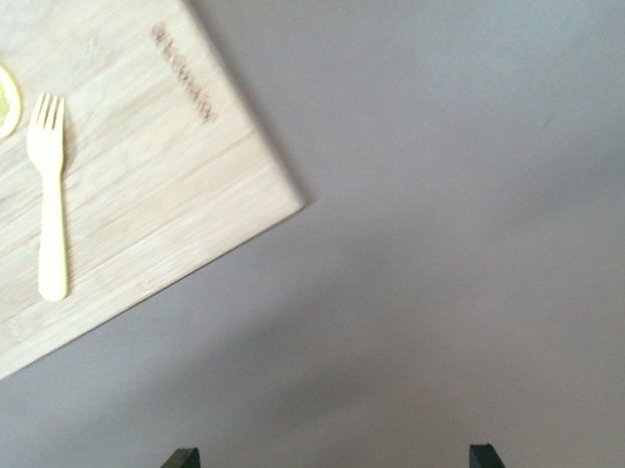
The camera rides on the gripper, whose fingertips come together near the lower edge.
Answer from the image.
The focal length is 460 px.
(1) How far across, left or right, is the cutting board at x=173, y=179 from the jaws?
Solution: left by 13.1 cm
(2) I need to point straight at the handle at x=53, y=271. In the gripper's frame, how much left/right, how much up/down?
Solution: left by 24.0 cm, up by 4.7 cm
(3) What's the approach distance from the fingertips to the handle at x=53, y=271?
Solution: roughly 20.9 cm
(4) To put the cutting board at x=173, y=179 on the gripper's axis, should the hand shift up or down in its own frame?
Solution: up
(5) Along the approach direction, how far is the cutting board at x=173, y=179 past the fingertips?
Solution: roughly 19.0 cm
